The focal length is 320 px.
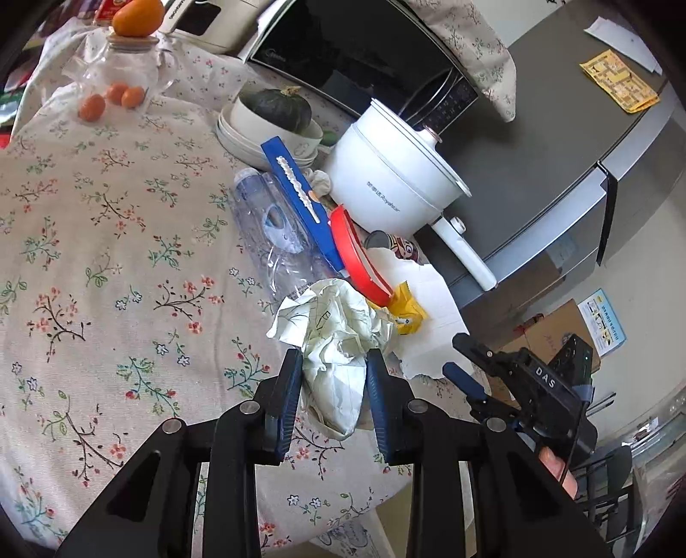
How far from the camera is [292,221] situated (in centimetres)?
24.5

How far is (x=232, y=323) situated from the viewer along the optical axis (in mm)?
203

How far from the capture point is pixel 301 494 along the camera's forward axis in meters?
0.151

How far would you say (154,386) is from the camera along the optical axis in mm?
136

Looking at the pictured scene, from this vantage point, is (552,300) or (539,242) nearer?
(539,242)

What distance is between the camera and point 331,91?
409 mm

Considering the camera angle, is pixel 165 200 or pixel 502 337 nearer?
pixel 165 200

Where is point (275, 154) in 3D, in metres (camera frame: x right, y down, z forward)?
(-0.066, -0.151, 0.262)

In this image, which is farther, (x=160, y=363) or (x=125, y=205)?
(x=125, y=205)

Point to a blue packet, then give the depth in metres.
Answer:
[300, 202], 0.253 metres

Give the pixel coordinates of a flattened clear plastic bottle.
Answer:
(266, 215)

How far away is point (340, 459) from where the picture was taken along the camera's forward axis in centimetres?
18.7

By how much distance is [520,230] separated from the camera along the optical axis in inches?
19.88

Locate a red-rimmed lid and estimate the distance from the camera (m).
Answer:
(356, 253), 0.226 m

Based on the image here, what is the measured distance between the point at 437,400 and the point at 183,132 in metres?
0.517

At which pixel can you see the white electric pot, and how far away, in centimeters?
(386,180), 35.3 centimeters

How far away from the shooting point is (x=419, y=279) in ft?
1.182

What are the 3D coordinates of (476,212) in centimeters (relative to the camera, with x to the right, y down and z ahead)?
(37.3, -20.4, 60.5)

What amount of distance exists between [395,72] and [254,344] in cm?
54.2

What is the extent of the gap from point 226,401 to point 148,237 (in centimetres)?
15.4

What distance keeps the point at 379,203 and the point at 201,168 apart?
25.5 cm

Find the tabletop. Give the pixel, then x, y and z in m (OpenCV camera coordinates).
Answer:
[107, 258], at (-0.182, -0.025, 0.153)

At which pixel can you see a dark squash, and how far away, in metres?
(275,107), 0.295 metres
